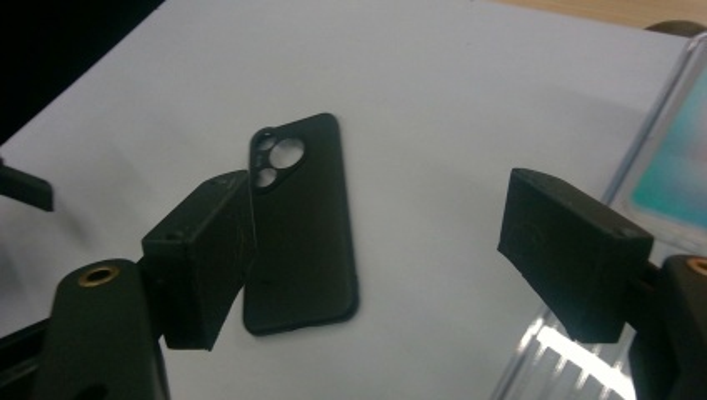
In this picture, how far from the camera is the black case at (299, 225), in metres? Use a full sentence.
The distance from the camera to the black case at (299, 225) is 0.249 metres.
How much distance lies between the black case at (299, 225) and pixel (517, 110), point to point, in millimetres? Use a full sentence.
The black case at (299, 225) and pixel (517, 110) sit about 172 millimetres from each other.
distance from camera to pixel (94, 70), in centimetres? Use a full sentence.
In this image, the depth of pixel (94, 70) is roughly 47.1 centimetres.
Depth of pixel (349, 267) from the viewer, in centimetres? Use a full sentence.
The range from the camera to pixel (349, 267) is 22.4 centimetres.
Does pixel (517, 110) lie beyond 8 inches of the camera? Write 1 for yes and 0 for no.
1
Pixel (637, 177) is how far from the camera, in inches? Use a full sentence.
The camera is separated from pixel (637, 177) by 8.1 inches.
